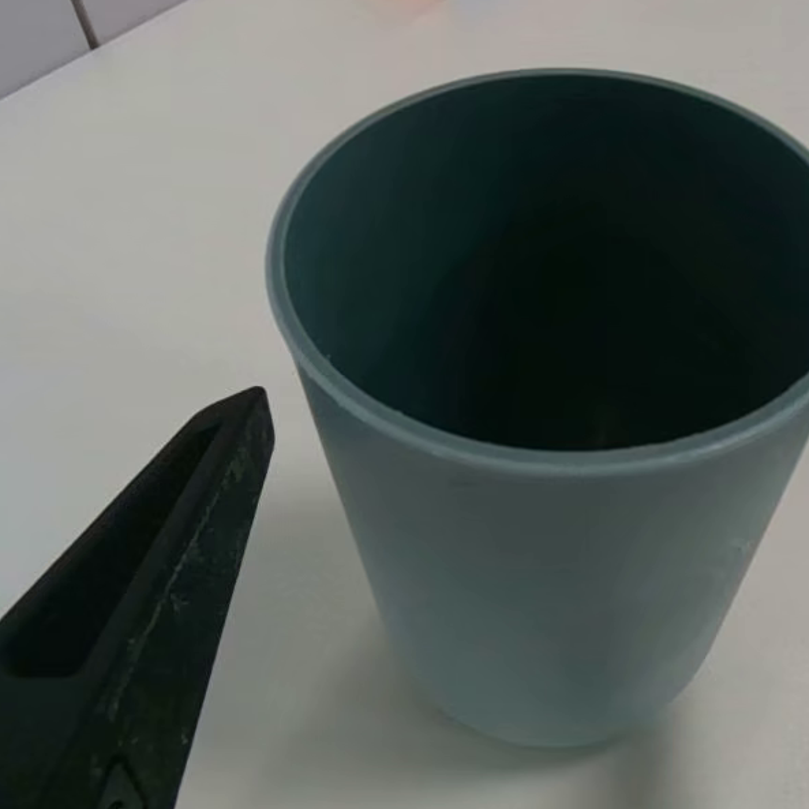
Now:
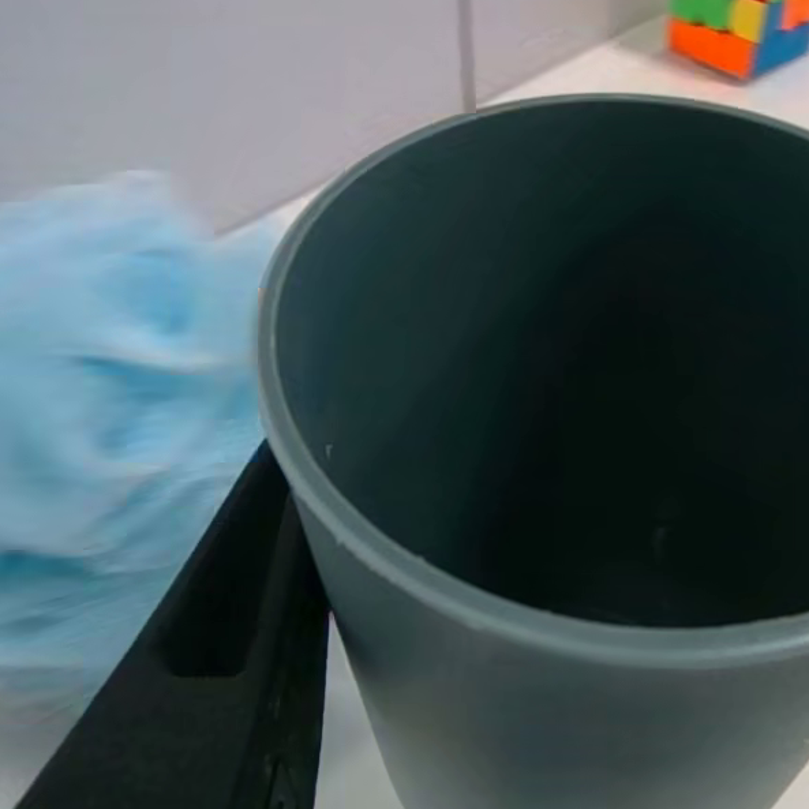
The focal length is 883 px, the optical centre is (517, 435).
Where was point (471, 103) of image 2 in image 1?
[94, 42]
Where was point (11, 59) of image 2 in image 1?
out of view
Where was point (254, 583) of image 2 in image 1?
on the gripper
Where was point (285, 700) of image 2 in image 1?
on the gripper
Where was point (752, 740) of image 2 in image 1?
on the gripper
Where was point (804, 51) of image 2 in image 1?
out of view
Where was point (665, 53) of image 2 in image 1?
out of view
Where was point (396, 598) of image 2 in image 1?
on the gripper
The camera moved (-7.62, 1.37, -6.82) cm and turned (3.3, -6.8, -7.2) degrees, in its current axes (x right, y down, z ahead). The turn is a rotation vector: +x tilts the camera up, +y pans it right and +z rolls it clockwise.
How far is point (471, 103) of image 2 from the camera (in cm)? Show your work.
Match in image 1: (94, 42)
Lens distortion: small
Without the rotation = (94, 42) rotated by (-3.3, 6.8, 7.2) degrees = (270, 77)
Shift in x = 270 − 471 = -201 px
Pixels from centre = 270 − 517 = -247 px
Depth = (focal length × move right − pixels from centre × move ahead) / shift = (883 × (-7.62) − (-247) × (-6.82)) / (-201) = (-6728.46 − 1684.54) / (-201) = -8413 / (-201) = 41.9 cm
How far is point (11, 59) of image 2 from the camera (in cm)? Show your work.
Match in image 1: out of view, so can't triangulate
Depth ≈ 26.6 cm
